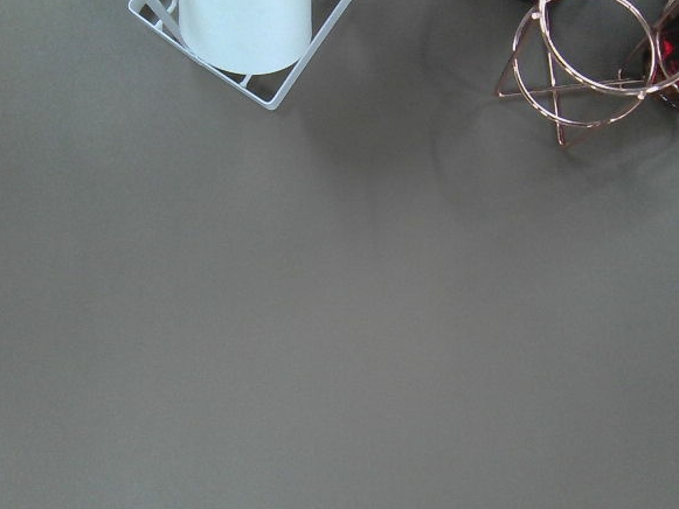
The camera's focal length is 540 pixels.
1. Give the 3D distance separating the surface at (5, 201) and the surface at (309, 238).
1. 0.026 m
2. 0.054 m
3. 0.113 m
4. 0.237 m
4.
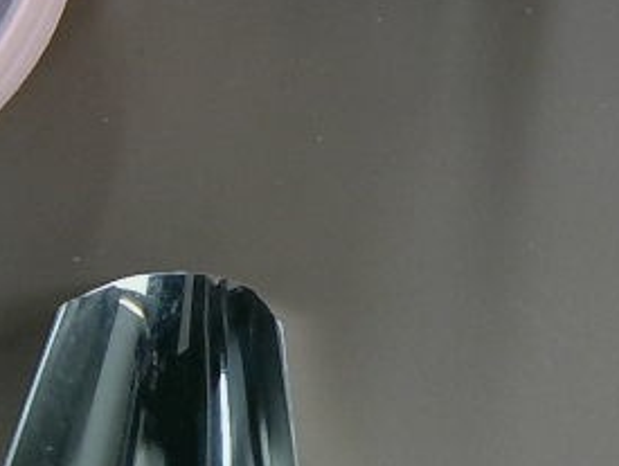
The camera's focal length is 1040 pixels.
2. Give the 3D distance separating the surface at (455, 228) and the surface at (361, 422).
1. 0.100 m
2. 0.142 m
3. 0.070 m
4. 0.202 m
3.
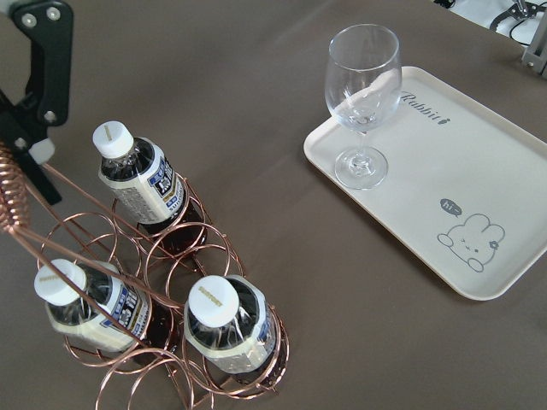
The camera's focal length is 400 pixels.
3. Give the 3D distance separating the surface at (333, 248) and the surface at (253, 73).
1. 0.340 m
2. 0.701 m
1.
